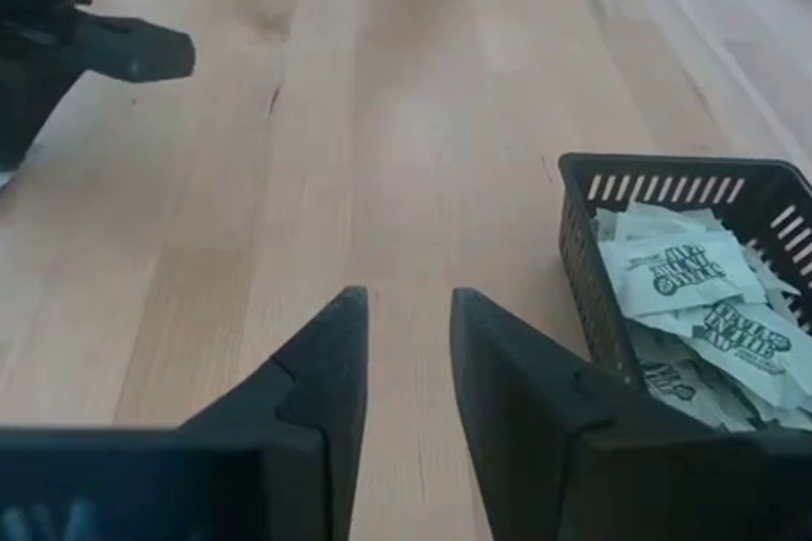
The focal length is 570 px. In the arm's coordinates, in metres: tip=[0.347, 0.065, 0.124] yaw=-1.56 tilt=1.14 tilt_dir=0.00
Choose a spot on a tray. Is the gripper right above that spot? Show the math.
Tray: pixel (800, 228)
Spot straight below the gripper: (380, 539)
Error right in the image ≈ 0.189 m
Error up in the image ≈ 0.115 m
Image right, in the arm's axes = (cos(yaw), sin(yaw)) = (cos(-1.56), sin(-1.56)) = (0.011, -1.000)
Image up, in the arm's axes = (-sin(yaw), cos(yaw)) = (1.000, 0.011)
Move = error right × image right + error up × image up = 0.189 × (0.011, -1.000) + 0.115 × (1.000, 0.011) = (0.117, -0.188) m
Goal = tip + move = (0.347, 0.065) + (0.117, -0.188) = (0.464, -0.123) m
Distance to move = √(0.117² + (-0.188)²) = 0.221 m
Lined up (within 0.02 m)? 0.221 ≥ 0.02, so no
